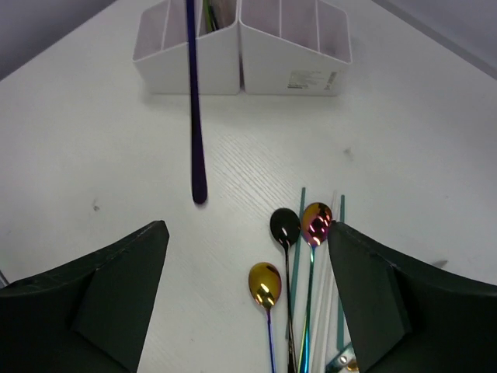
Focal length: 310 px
(1) Is the black spoon at (285, 221) left or right of the gripper, and by how much? Measure in cm. Roughly is fine.
Solution: right 5
(2) What forward advance puts the fingertips level with the gold spoon at (265, 280)? Measure in cm. Roughly is fine. Digits only.
Solution: 7
(3) How far does the TCP still need to travel forward to reach the level of the black spoon at (285, 221)? Measure in cm. Roughly is fine. Digits only.
Solution: 14
(4) Which way is the gold spoon at (265, 280) from the fingertips, left or right, and how far? Measure in cm. Roughly is fine.
Solution: right 2
